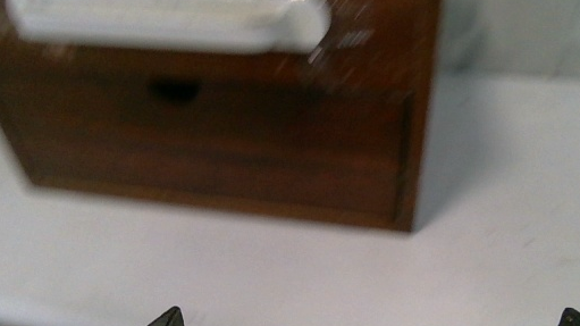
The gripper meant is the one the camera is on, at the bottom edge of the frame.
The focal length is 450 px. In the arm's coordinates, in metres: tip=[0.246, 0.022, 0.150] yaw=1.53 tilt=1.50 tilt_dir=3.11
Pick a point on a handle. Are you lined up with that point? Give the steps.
Handle: pixel (166, 16)
Where the gripper would land if lowered straight down: below the picture
Offset right in the picture ≈ -0.095 m
Offset up in the picture ≈ 0.191 m
Picture right, in the arm's axes = (cos(yaw), sin(yaw)) = (cos(1.53), sin(1.53)) = (0.041, 0.999)
Picture up, in the arm's axes = (-sin(yaw), cos(yaw)) = (-0.999, 0.041)
Move = offset right × picture right + offset up × picture up = -0.095 × (0.041, 0.999) + 0.191 × (-0.999, 0.041) = (-0.195, -0.087) m
New position = tip + move = (0.246, 0.022) + (-0.195, -0.087) = (0.051, -0.065) m
Distance to move = √((-0.195)² + (-0.087)²) = 0.214 m
Lined up (within 0.02 m)? 0.214 ≥ 0.02, so no
